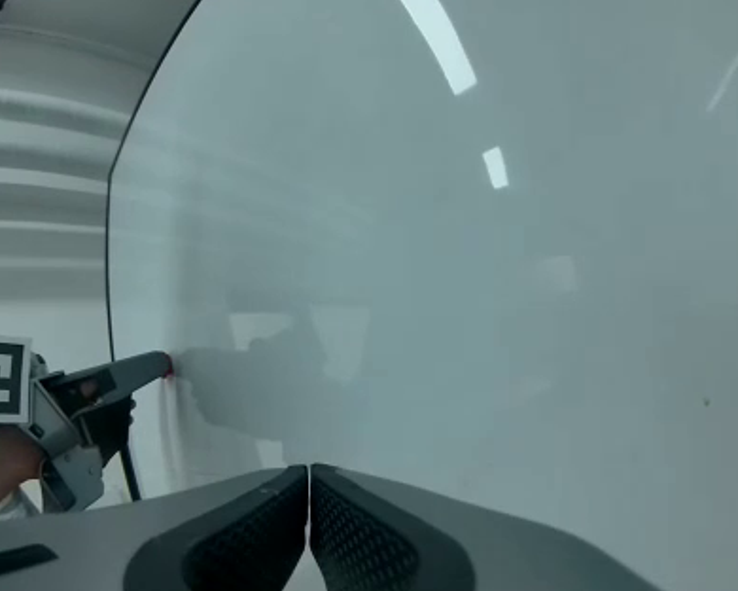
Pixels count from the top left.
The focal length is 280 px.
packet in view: no
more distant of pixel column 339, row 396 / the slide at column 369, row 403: not found
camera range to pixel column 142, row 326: 0.305 m
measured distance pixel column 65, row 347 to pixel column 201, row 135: 1.101 m
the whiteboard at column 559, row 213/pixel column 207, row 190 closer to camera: the whiteboard at column 559, row 213
